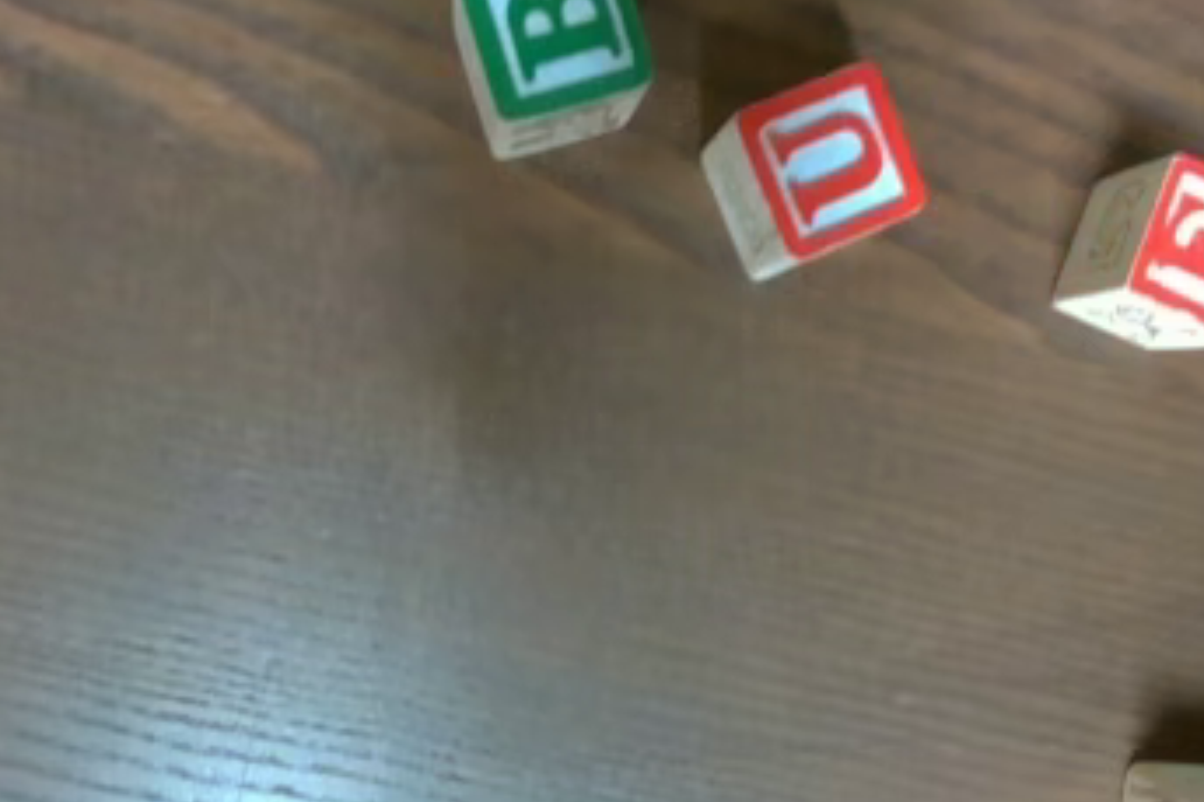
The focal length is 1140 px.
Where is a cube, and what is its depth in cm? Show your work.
Pixel: (551, 40)
Endpoints: (467, 66), (639, 17)
Span in the image = √((639 - 467)² + (66 - 17)²) = 179 px
True span ≈ 3.3 cm
Depth = focal length × true span / span in the image = 1140 × 3.3 / 179 = 21.0 cm
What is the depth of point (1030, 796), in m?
0.26
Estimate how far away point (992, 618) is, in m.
0.26
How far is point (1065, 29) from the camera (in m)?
0.25
